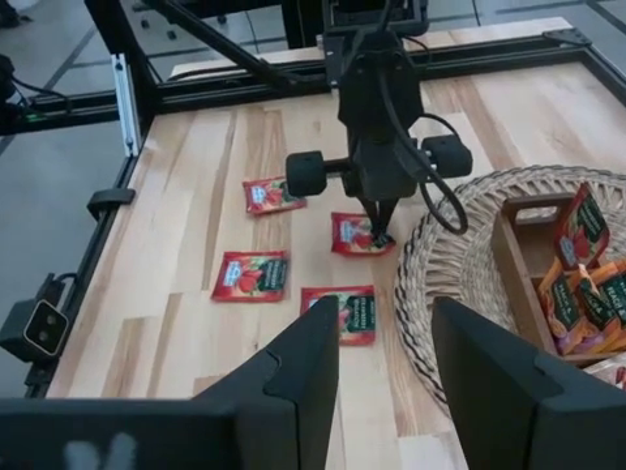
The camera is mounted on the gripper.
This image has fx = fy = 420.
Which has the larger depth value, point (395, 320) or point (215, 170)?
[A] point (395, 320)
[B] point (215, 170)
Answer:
B
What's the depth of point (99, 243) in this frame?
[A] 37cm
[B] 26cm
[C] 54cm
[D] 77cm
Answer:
C
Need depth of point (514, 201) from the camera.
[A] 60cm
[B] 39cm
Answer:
B
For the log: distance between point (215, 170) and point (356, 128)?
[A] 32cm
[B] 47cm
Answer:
A
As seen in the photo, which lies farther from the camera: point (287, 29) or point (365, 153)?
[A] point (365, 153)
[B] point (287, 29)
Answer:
B
